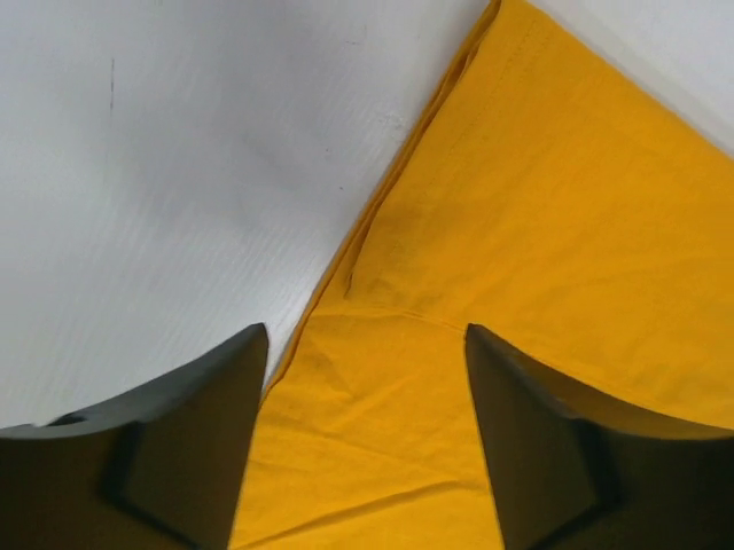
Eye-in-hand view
Work out how far the surface at (669, 407) is from the camera's viewpoint.
Answer:
about 9.6 inches
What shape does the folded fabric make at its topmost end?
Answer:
A corner
Guess how far the orange cloth at (540, 229) is from the lens.
Answer:
about 7.6 inches
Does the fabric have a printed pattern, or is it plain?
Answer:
It is plain, with a few folds and creases.
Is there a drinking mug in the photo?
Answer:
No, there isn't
Which has the larger depth value, the surface at (346, 464) or the surface at (33, 336)?
Answer:
the surface at (346, 464)
What is the distance between the camera and the surface at (442, 175)?
Answer:
about 7.0 inches
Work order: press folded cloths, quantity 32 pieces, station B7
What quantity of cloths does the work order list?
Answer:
32 pieces
